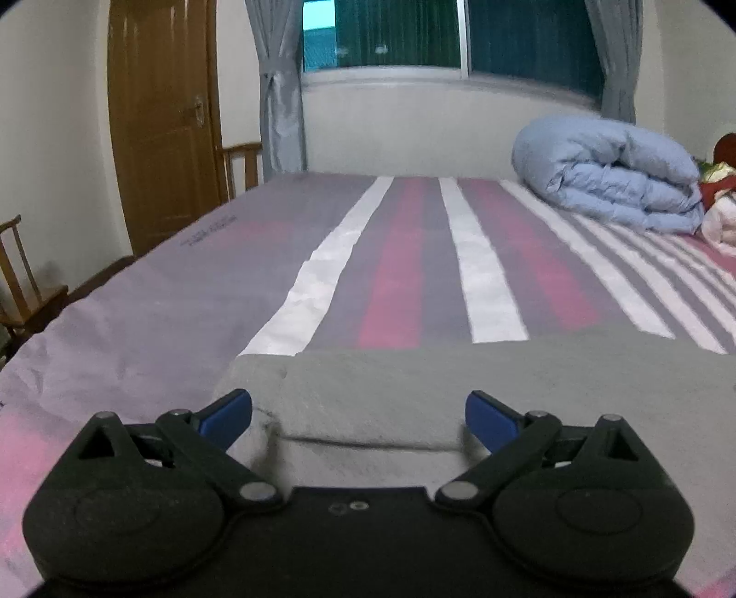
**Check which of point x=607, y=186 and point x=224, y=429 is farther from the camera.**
point x=607, y=186

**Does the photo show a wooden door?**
yep

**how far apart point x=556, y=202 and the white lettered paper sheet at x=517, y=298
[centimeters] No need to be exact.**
white lettered paper sheet not visible

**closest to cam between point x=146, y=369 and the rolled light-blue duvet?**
point x=146, y=369

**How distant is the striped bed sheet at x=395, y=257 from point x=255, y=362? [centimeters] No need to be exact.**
28

